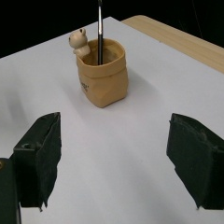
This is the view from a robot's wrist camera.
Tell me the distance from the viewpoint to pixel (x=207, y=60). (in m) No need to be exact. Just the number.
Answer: 0.42
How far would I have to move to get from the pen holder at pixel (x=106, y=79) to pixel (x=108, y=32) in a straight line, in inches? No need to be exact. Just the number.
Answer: 11
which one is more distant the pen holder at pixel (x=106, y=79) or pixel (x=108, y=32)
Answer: pixel (x=108, y=32)
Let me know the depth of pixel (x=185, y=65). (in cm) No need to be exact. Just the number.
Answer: 37
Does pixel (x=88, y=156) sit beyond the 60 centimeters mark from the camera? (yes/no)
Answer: No.
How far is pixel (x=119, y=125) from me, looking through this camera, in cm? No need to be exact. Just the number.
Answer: 29
